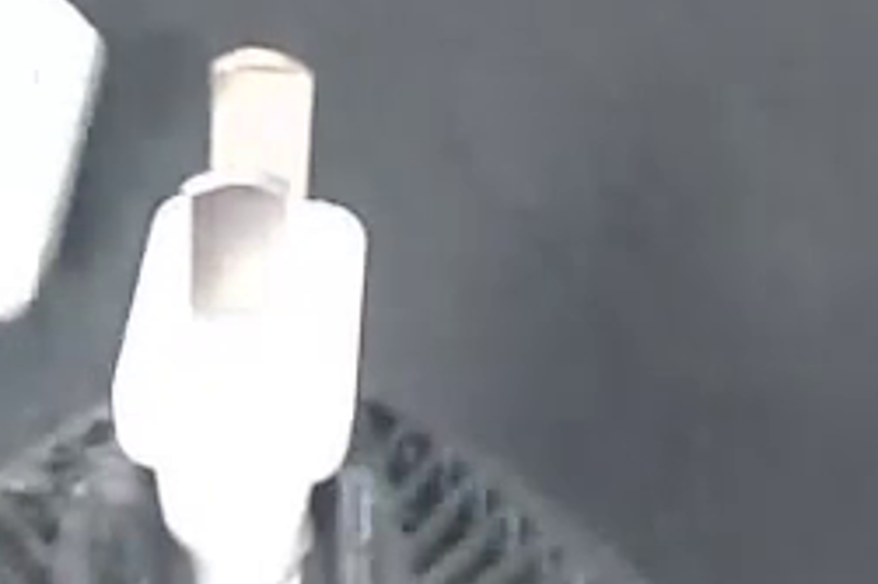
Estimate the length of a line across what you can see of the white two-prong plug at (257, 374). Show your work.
True size: about 1.8 cm
Edges: (125, 342), (356, 399)
Apparent size = sqrt((356 - 125)^2 + (399 - 342)^2) = 238 px
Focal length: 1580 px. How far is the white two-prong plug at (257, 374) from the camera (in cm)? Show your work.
Depth = focal length * true size / apparent size = 1580 * 1.8 / 238 = 11.9 cm
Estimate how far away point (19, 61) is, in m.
0.154
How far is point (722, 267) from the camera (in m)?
0.183
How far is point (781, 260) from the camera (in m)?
0.184
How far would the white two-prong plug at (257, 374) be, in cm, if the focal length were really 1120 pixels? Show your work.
Depth = focal length * true size / apparent size = 1120 * 1.8 / 238 = 8.5 cm
